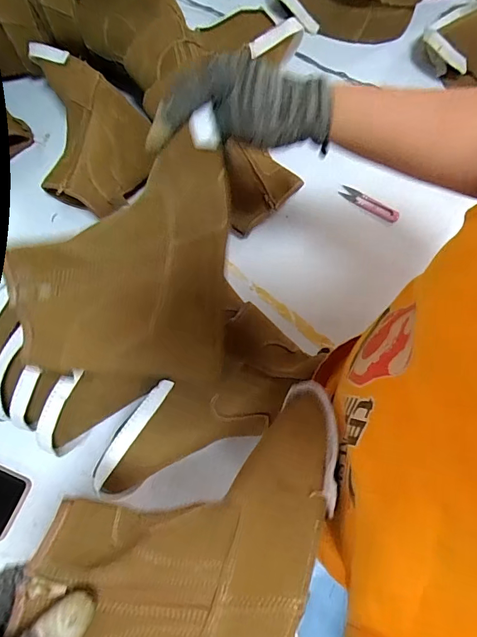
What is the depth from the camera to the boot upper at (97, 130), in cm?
60.4
